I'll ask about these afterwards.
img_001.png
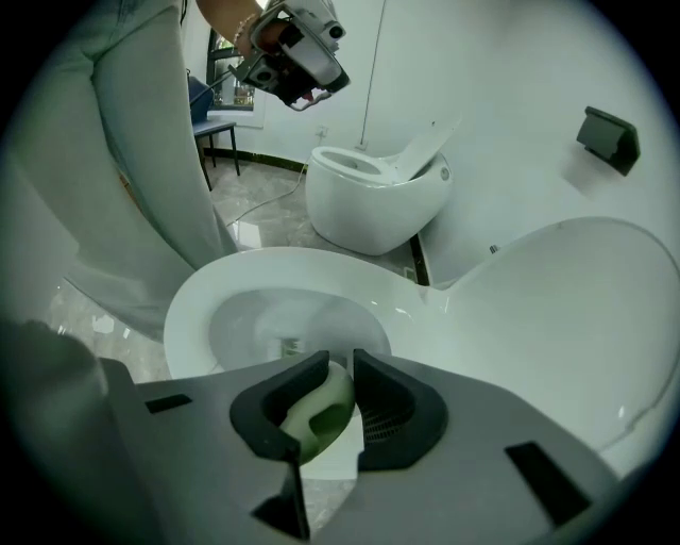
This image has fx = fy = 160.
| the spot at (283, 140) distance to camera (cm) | 109.1 |
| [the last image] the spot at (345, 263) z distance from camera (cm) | 30.2 |
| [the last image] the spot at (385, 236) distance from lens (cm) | 76.6 |
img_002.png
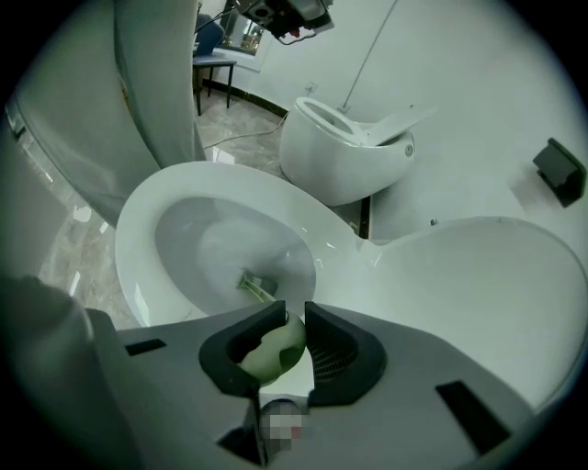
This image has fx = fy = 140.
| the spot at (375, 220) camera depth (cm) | 86.7 |
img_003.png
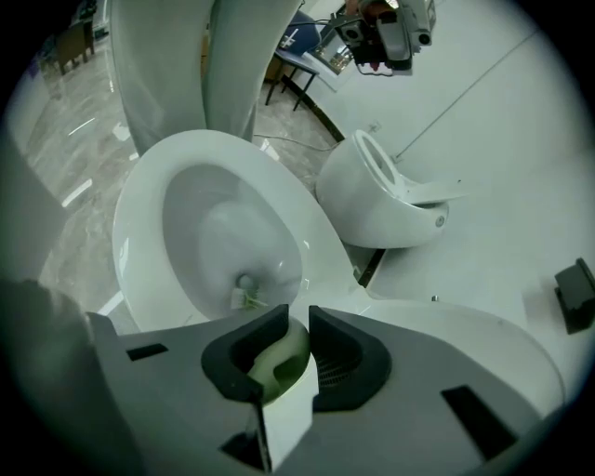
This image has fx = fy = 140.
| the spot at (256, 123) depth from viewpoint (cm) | 79.5 |
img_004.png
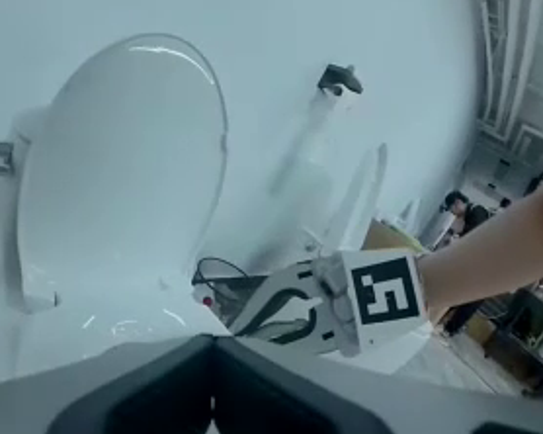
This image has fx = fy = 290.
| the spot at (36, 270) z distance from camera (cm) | 33.5 |
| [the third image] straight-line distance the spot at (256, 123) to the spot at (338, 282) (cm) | 109.6 |
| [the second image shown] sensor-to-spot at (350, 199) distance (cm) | 76.0 |
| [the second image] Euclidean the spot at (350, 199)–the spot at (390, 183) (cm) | 23.2 |
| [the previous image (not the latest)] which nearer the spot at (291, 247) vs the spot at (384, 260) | spot at (291, 247) |
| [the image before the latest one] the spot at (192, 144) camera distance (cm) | 18.6 |
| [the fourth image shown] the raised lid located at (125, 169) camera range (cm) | 40.5 |
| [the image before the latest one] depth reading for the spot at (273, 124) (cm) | 87.6 |
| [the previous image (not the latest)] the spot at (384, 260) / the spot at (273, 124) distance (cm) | 129.4 |
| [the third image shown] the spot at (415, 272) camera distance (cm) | 63.2 |
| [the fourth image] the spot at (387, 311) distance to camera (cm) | 25.2 |
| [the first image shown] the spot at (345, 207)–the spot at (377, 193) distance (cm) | 15.4 |
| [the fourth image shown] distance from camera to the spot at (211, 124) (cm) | 50.2 |
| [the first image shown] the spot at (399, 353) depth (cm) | 25.8 |
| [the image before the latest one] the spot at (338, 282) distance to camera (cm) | 25.4 |
